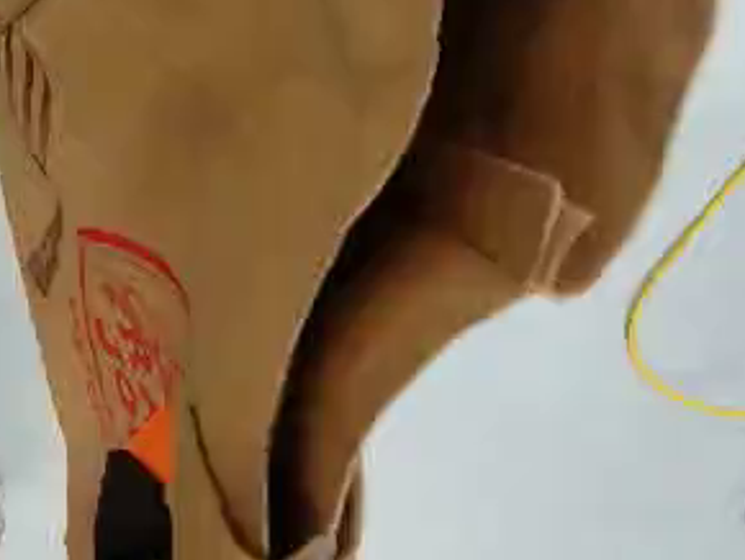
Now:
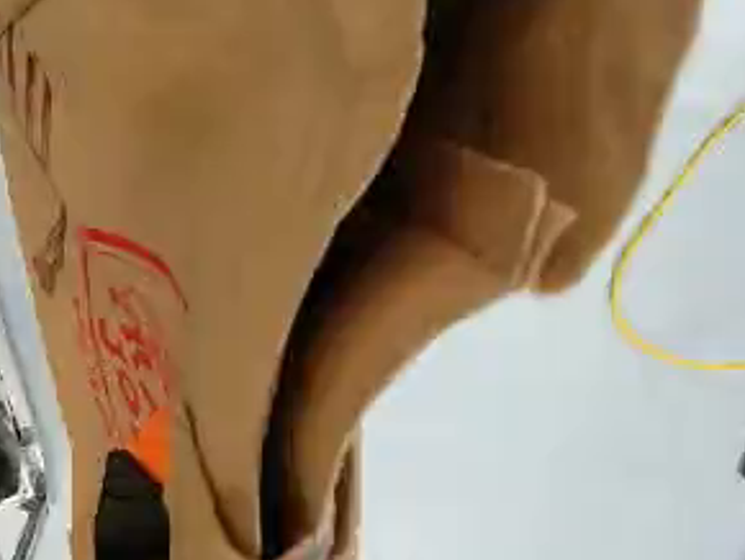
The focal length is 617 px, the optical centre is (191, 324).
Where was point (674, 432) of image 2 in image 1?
[681, 477]
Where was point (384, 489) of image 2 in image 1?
[366, 529]
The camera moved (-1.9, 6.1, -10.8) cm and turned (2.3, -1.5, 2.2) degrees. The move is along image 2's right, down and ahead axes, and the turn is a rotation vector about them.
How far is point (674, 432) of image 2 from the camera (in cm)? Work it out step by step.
In image 1: (681, 477)
Lens distortion: small
Corrected for the turn = (681, 477) rotated by (-2.3, 1.5, -2.2) degrees = (719, 487)
Shift in y = 487 − 432 = 55 px
Pixels from centre = 487 − 324 = 163 px
Depth = (focal length × move down − pixels from centre × move ahead) ÷ shift = (617 × 6.1 − 163 × (-10.8)) ÷ 55 = (3763.7 − (-1760.4)) ÷ 55 = 5524.1 ÷ 55 = 100.4 cm
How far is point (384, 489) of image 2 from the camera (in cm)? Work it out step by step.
In image 1: (366, 529)
Lens distortion: small
Corrected for the turn = (366, 529) rotated by (-2.3, 1.5, -2.2) degrees = (395, 551)
Shift in y = 551 − 489 = 62 px
Pixels from centre = 551 − 324 = 227 px
Depth = (focal length × move down − pixels from centre × move ahead) ÷ shift = (617 × 6.1 − 227 × (-10.8)) ÷ 62 = (3763.7 − (-2451.6)) ÷ 62 = 6215.3 ÷ 62 = 100.2 cm
